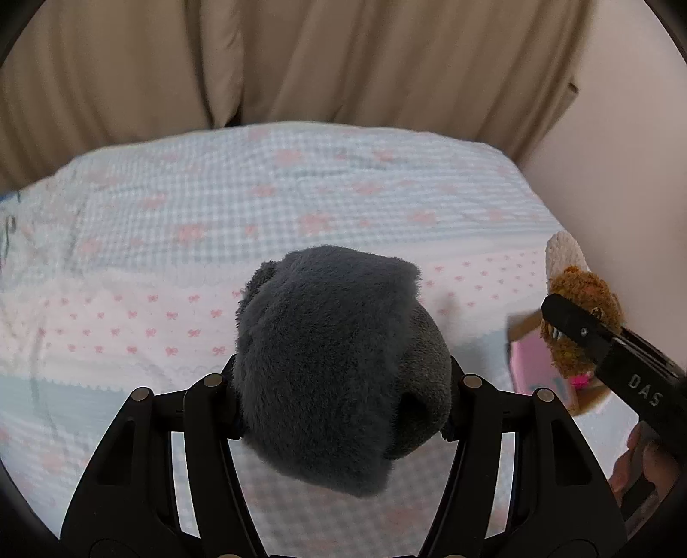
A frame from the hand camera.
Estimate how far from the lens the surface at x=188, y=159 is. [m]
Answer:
0.461 meters
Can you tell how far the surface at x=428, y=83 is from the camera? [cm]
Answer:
61.2 centimeters
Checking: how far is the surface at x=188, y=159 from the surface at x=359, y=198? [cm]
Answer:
37.4 centimeters
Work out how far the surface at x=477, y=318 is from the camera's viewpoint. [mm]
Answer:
390 millimeters
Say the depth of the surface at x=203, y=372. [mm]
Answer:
265 millimeters
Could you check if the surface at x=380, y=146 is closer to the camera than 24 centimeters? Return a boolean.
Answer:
false
